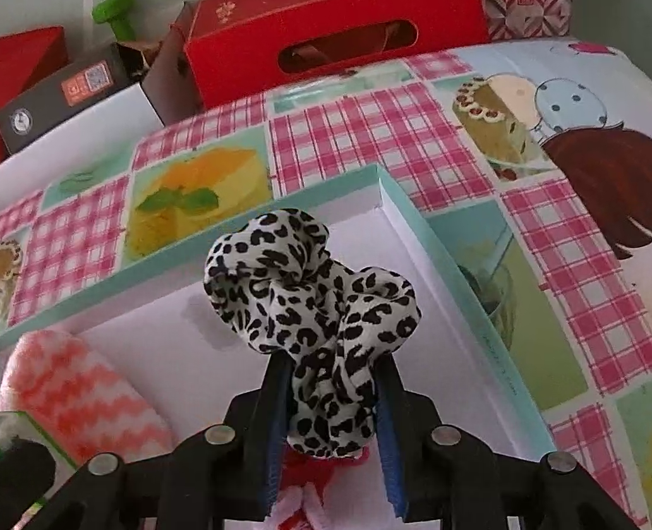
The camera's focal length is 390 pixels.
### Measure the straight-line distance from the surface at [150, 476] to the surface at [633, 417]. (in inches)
7 in.

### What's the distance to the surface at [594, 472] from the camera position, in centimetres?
11 cm.

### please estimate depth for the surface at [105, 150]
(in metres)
0.36 m.

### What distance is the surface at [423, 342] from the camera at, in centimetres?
17 cm.

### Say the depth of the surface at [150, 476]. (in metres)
0.07 m.

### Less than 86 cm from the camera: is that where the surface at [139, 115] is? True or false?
True.

